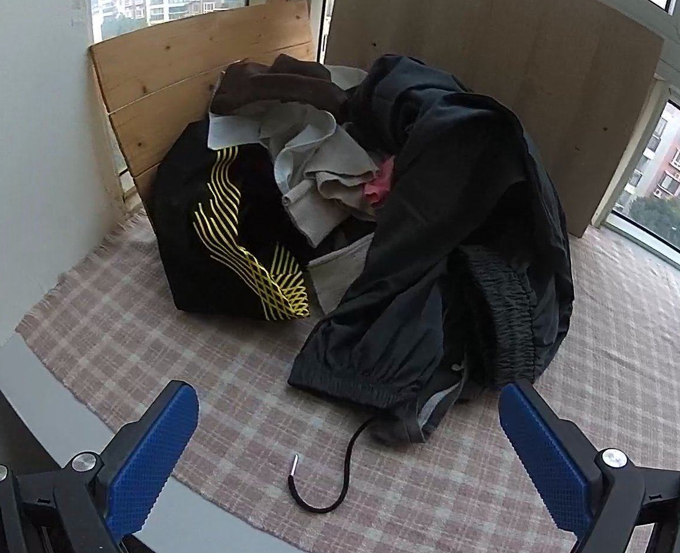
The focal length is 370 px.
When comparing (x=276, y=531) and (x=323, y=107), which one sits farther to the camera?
(x=323, y=107)

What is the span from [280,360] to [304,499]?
148mm

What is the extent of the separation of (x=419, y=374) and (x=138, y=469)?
280 millimetres

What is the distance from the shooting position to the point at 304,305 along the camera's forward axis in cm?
38.0

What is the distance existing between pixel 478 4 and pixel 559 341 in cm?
53.4

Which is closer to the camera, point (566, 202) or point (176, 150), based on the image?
point (176, 150)

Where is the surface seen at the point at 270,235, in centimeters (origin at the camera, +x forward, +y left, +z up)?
(44.4, 8.6, 5.0)

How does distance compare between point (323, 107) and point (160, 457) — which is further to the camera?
point (323, 107)

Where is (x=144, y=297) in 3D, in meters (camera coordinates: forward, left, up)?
(0.403, 0.241, -0.026)

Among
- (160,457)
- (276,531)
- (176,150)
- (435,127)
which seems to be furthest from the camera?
(176,150)

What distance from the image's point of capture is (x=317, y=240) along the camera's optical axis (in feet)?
1.350

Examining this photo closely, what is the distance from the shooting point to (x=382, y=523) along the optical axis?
26.8 centimetres

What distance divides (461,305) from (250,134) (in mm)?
342

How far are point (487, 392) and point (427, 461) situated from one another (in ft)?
0.353

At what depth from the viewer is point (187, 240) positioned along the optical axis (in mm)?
374

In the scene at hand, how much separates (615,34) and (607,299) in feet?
1.477

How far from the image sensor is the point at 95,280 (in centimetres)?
40.9

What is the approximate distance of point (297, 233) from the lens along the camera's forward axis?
438 millimetres

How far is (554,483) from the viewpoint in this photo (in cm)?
7.0

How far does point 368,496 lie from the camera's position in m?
0.286

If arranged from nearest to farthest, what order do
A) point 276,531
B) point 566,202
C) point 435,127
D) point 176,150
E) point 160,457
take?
point 160,457 → point 276,531 → point 435,127 → point 176,150 → point 566,202

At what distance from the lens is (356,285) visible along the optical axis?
0.373 m

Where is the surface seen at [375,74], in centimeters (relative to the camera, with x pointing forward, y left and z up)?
(43.1, -4.6, 26.8)
